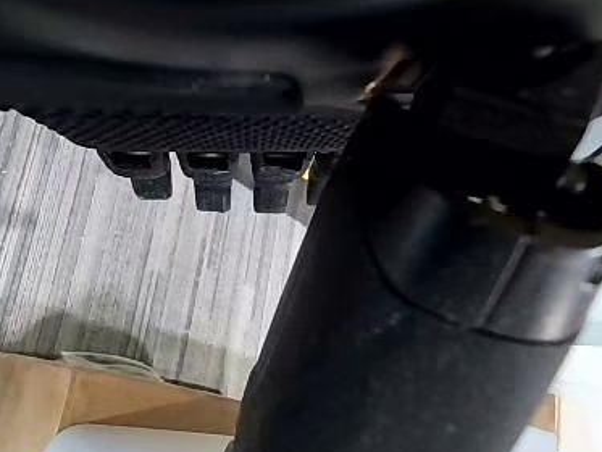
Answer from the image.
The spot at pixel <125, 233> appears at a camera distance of 28.1 in.
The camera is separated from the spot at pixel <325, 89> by 2.5 in.
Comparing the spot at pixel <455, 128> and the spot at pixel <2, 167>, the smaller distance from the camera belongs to the spot at pixel <455, 128>.
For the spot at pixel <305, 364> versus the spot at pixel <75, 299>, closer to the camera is the spot at pixel <305, 364>.
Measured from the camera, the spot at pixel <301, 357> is 2.8 in away.
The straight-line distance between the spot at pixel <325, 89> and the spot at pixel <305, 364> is 1.5 in.
